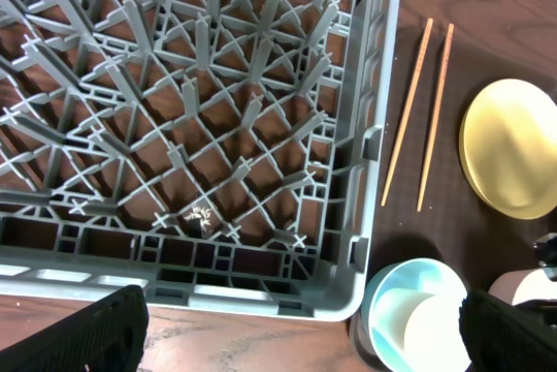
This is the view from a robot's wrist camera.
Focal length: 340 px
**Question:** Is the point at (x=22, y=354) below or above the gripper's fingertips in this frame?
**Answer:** below

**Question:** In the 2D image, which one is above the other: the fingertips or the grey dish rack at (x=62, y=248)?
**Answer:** the grey dish rack at (x=62, y=248)

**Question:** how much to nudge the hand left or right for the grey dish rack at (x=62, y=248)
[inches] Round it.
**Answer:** 8 inches to the left

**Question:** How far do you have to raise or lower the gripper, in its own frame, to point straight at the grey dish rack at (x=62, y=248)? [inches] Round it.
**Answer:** 4 inches down

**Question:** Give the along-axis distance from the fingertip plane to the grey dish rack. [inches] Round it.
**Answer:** ~6 inches

